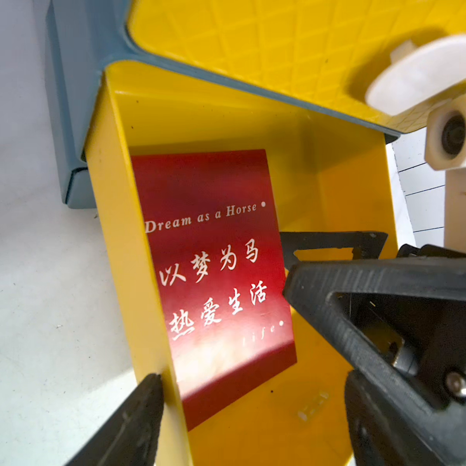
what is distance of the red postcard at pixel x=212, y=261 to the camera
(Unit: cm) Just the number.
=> 14.4
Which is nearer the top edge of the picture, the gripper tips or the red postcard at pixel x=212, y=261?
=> the red postcard at pixel x=212, y=261
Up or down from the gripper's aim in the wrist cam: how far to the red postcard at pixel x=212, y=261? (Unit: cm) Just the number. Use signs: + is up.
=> 0.9
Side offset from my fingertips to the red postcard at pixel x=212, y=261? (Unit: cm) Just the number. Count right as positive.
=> -1.8
